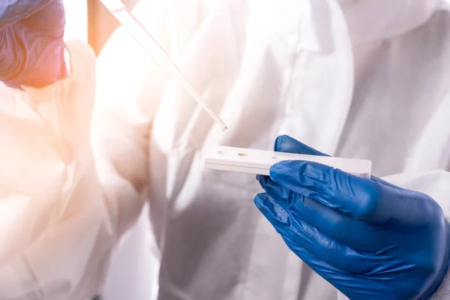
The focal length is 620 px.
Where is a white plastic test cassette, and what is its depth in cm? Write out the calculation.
Pixel: (272, 157)
Endpoints: (203, 157), (371, 165)
Apparent span = sqrt((371 - 203)^2 + (165 - 157)^2) = 168 px
Real span: about 7.0 cm
Distance = focal length * real span / apparent span = 620 * 7.0 / 168 = 25.8 cm
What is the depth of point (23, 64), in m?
0.25
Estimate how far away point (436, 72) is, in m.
0.30
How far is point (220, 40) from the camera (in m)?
0.30
